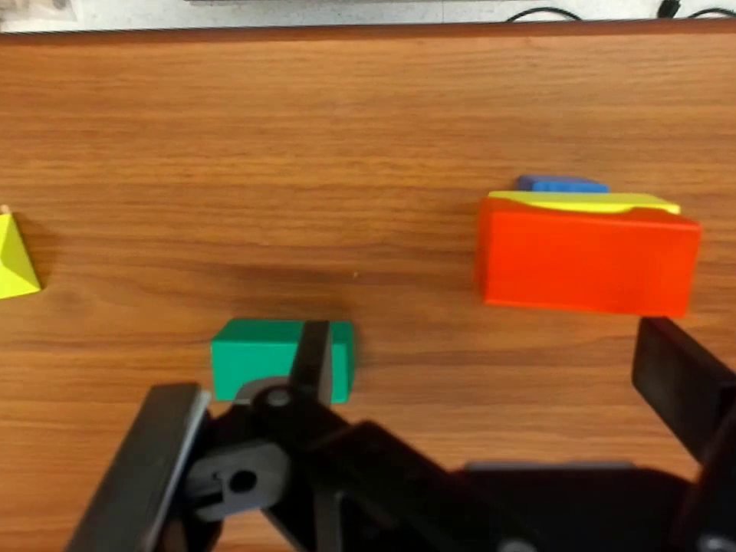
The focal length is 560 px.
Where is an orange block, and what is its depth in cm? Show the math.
Pixel: (563, 259)
Edge pixels: (583, 309), (591, 213)
Apparent span = √((591 − 583)² + (309 − 213)²) = 96 px
Actual span ≈ 3.0 cm
Distance = focal length × actual span / apparent span = 560 × 3.0 / 96 = 17.5 cm
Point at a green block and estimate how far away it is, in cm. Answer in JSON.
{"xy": [253, 347], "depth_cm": 24.2}
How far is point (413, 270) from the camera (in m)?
0.262
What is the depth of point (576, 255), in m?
0.169
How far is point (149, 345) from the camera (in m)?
0.280
